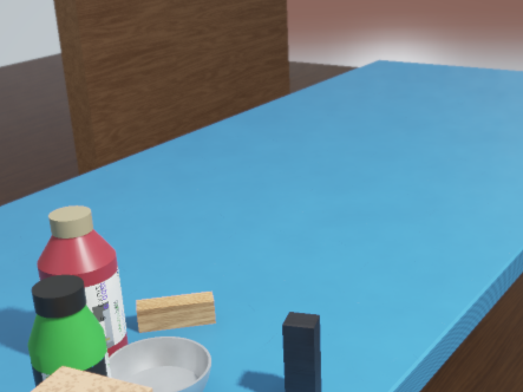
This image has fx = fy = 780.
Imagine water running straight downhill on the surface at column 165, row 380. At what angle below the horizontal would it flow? approx. 0 deg
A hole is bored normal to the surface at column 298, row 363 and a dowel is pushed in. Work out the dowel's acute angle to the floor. approx. 0 deg
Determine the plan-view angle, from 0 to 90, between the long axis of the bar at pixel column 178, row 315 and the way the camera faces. approx. 82 deg
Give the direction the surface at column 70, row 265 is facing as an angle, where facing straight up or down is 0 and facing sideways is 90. approx. 56 deg
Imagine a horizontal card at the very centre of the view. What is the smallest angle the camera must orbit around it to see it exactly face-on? approx. 70 deg
